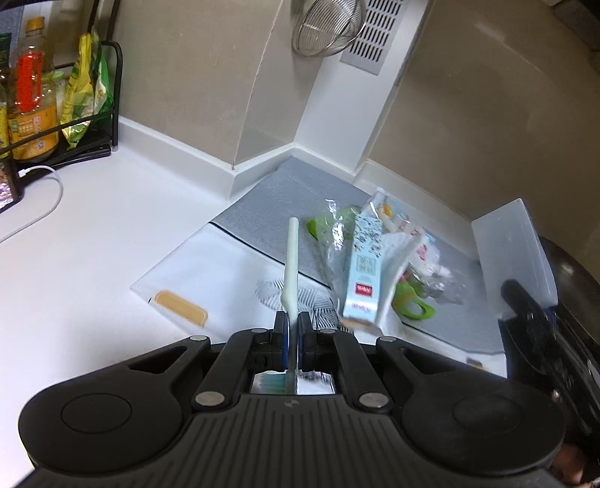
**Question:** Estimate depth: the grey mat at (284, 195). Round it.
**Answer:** 0.47 m

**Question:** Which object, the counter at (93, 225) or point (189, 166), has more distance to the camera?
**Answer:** point (189, 166)

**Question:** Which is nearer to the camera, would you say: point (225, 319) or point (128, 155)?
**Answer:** point (225, 319)

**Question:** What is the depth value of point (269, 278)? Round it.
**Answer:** 0.33 m

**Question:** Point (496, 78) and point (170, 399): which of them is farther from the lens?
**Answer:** point (496, 78)

